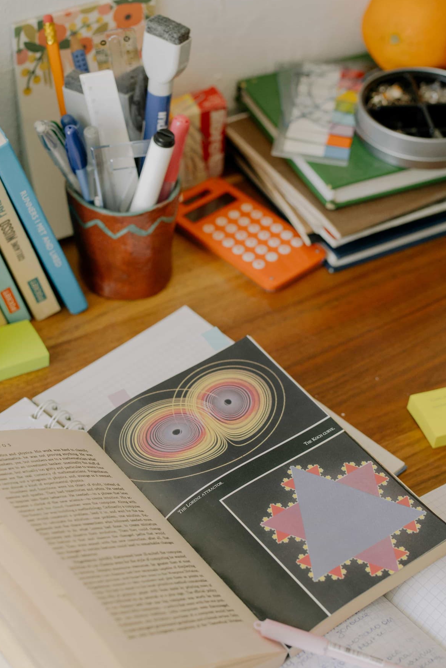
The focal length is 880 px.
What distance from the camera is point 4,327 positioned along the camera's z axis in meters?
0.88

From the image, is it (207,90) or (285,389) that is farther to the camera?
(207,90)

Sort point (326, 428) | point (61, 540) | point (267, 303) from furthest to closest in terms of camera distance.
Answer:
1. point (267, 303)
2. point (326, 428)
3. point (61, 540)

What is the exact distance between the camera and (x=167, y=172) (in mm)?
834

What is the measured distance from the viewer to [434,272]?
3.25ft

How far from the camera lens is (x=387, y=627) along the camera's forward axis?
0.67 m

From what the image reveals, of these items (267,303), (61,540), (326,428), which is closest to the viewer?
(61,540)

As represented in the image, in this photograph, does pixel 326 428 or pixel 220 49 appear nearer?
pixel 326 428

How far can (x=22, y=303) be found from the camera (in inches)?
34.8

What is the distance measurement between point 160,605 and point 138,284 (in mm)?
391

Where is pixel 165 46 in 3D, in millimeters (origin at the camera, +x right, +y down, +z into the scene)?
(-50, -253, 767)

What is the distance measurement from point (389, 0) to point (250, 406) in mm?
526

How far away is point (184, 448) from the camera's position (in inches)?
29.5

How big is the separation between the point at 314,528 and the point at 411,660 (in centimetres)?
12

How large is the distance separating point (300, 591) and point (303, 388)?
22 centimetres

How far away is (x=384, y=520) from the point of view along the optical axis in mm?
702

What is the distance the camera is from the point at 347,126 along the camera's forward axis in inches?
39.5

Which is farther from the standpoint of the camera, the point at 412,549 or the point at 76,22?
the point at 76,22

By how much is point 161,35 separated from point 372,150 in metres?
0.32

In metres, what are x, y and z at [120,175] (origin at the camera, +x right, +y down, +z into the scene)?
(-0.10, -0.15, 0.85)

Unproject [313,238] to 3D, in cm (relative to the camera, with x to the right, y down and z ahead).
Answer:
(10, -11, 99)

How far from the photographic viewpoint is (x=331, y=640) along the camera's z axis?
0.65 meters

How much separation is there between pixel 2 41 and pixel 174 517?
0.50m
